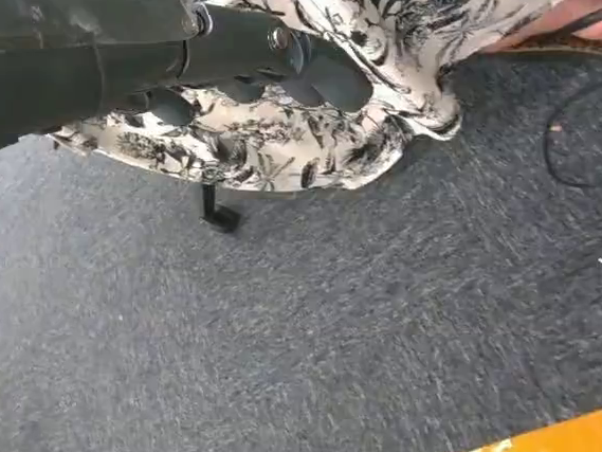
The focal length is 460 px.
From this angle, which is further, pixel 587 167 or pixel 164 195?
pixel 164 195

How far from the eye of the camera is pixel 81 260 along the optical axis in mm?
1172

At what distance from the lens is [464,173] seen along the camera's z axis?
23.29 inches

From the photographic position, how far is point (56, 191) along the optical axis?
1.360 meters

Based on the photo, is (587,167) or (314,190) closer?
(587,167)

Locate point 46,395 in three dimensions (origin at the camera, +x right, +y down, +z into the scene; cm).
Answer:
(-69.2, 46.1, 116.4)

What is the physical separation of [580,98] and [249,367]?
57.4cm

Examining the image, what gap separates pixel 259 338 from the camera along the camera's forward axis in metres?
0.739

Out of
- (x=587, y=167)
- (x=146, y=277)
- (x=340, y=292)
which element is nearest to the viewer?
(x=587, y=167)

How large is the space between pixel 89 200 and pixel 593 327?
1.148m

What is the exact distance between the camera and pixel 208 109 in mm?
442

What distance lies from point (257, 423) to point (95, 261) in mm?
658

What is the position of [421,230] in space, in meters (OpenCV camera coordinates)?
(0.153, 0.006, 0.611)

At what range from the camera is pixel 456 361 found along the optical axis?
0.553 meters

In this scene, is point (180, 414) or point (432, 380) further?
point (180, 414)

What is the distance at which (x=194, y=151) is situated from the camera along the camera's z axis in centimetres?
50.2

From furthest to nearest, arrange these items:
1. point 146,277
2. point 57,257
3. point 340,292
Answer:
point 57,257 > point 146,277 > point 340,292

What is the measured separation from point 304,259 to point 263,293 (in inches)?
3.77

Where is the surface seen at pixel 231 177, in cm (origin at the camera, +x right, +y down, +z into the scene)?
(-8.5, -5.8, 54.7)

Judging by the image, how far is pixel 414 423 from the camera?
1.854 ft

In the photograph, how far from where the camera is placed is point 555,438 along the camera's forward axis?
0.480 m

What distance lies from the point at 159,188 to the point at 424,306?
25.67 inches

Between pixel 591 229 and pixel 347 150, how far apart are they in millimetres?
264
